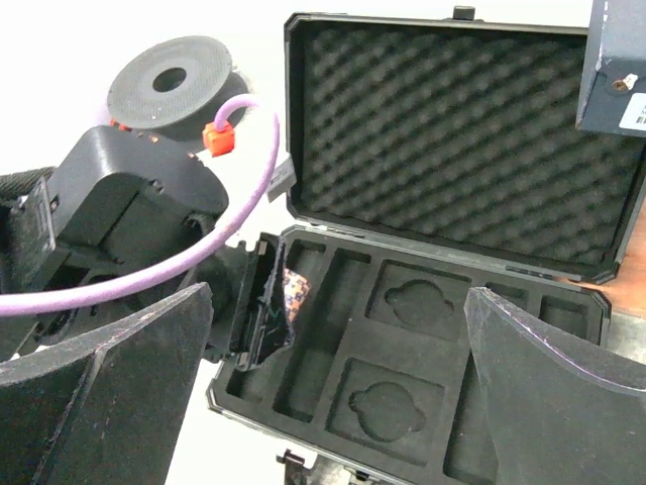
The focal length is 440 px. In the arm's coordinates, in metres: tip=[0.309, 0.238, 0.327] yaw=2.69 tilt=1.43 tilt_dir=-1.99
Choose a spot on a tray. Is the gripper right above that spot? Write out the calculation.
Tray: at (392, 365)
Spot straight below the gripper: (413, 427)
Error right in the picture ~ -0.015 m
Error up in the picture ~ 0.051 m
Picture right, in the arm's axes = (cos(yaw), sin(yaw)) = (cos(2.69), sin(2.69)) = (-0.900, 0.436)
Picture up, in the arm's axes = (-sin(yaw), cos(yaw)) = (-0.436, -0.900)
Move = error right * picture right + error up * picture up = -0.015 * (-0.900, 0.436) + 0.051 * (-0.436, -0.900) = (-0.009, -0.052) m
Goal = tip + move = (0.309, 0.238) + (-0.009, -0.052) = (0.300, 0.186) m
Length of the move = sqrt((-0.009)**2 + (-0.052)**2) = 0.053 m
Lined up (within 0.02 m)? 0.053 >= 0.02, so no
